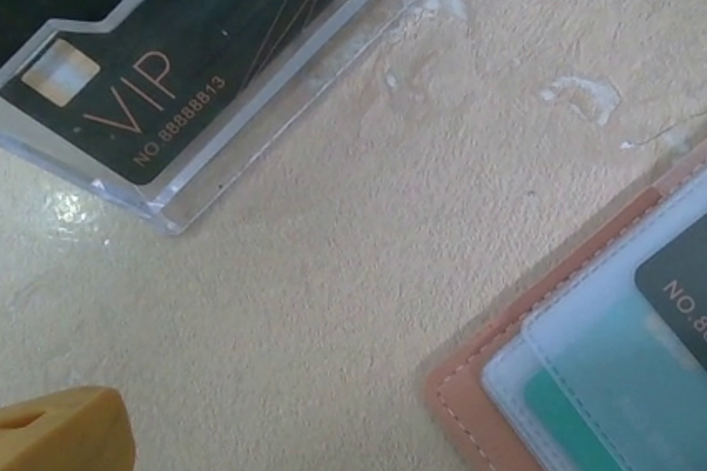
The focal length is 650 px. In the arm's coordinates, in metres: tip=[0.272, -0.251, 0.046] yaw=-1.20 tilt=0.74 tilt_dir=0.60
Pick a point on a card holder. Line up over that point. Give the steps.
Card holder: at (503, 445)
Spot straight below the gripper: (475, 393)
Gap right in the image ≈ 0.005 m
Gap up in the image ≈ -0.008 m
Image right, in the arm's axes = (cos(yaw), sin(yaw)) = (cos(-1.20), sin(-1.20)) = (0.362, -0.932)
Image up, in the arm's axes = (-sin(yaw), cos(yaw)) = (0.932, 0.362)
Move = gap right × image right + gap up × image up = 0.005 × (0.362, -0.932) + (-0.008) × (0.932, 0.362) = (-0.006, -0.008) m
Goal = tip + move = (0.272, -0.251) + (-0.006, -0.008) = (0.266, -0.259) m
Distance to move = √((-0.006)² + (-0.008)²) = 0.010 m
Lined up before moving (within 0.02 m)? 0.010 < 0.02, so yes
